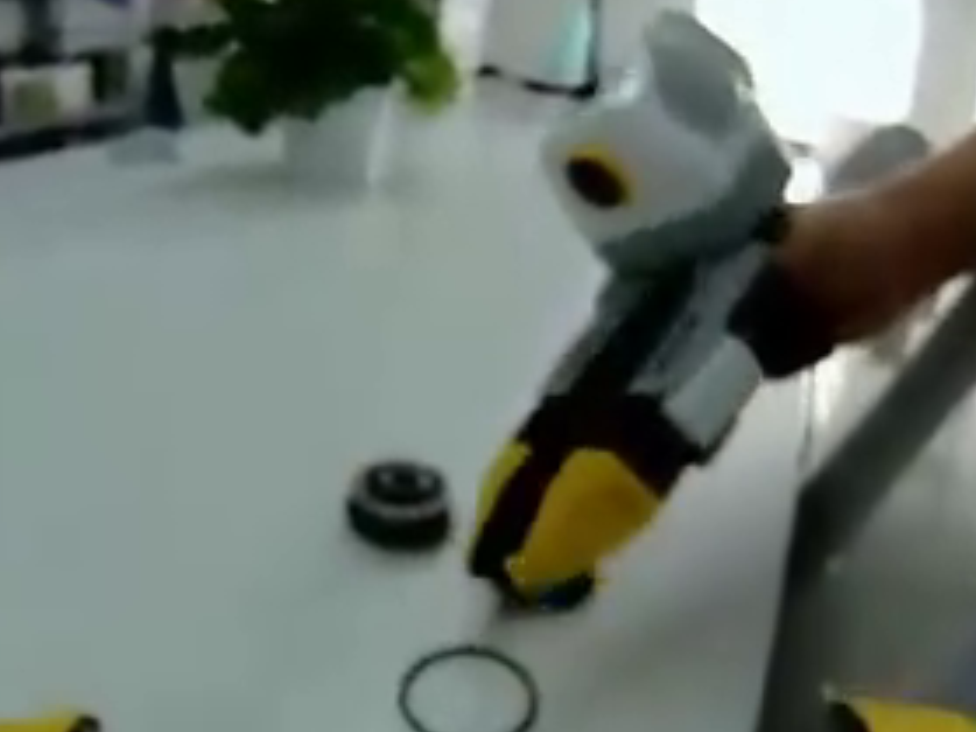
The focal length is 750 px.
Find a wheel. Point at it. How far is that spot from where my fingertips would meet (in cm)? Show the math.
Where the fingertips would meet: at (471, 722), depth: about 11.6 cm
Wheel: at (400, 506), depth: about 28.8 cm
Ahead = object depth - fingertip depth = 28.8 - 11.6 = 17.2 cm
Right of the fingertips: about -2.3 cm
Down from the fingertips: about -0.7 cm
Straight-line distance = sqrt(ahead^2 + right^2 + down^2) = sqrt(17.2^2 + (-2.3)^2 + (-0.7)^2) = 17.4 cm
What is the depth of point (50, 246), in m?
0.635
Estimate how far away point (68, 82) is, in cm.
227.5
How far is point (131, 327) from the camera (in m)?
0.470
